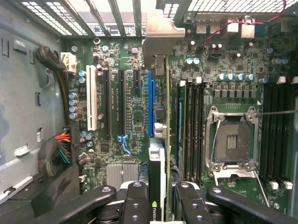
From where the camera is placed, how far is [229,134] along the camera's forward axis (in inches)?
10.30

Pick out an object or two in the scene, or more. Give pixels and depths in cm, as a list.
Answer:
- gpu (157,177): 12.1 cm

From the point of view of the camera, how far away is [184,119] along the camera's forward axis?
23.2 centimetres

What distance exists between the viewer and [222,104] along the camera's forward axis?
25.9cm

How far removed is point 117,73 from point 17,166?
0.156 metres

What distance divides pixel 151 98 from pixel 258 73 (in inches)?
6.10

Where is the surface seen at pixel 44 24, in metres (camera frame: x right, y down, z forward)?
(-0.113, -0.097, 0.197)

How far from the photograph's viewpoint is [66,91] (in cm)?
24.8

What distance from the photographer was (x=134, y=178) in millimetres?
261

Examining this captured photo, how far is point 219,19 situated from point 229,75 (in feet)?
0.238

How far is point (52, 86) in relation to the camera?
226 mm

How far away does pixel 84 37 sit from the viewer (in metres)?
0.246

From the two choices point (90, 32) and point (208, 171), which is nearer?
point (90, 32)

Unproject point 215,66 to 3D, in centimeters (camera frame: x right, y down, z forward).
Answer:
(9.2, -6.7, 25.5)

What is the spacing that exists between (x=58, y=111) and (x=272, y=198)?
1.096 feet

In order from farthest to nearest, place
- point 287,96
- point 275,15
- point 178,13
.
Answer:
point 287,96 > point 275,15 > point 178,13

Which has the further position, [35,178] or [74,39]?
[74,39]

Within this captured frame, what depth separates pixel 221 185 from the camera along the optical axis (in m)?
0.271
